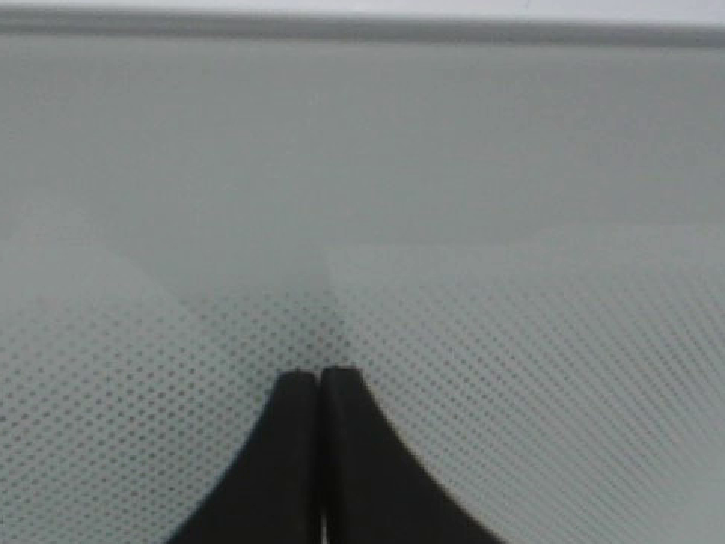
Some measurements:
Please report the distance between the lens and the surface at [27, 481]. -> Approximately 12.5 cm
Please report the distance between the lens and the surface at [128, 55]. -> Approximately 10.1 cm
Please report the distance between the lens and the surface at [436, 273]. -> Approximately 12.8 cm
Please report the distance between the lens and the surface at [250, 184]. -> Approximately 11.3 cm
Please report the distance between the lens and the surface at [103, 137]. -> Approximately 10.4 cm
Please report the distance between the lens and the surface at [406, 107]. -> Approximately 11.5 cm
